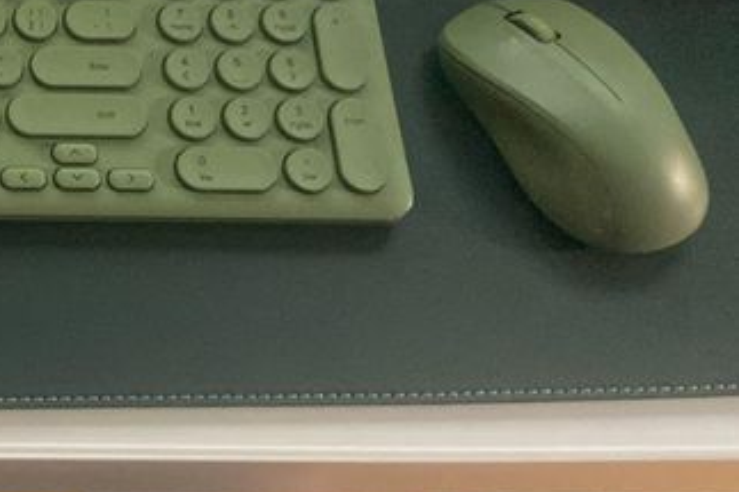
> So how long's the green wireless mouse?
0.110 metres end to end.
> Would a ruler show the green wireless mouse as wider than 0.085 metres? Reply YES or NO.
NO
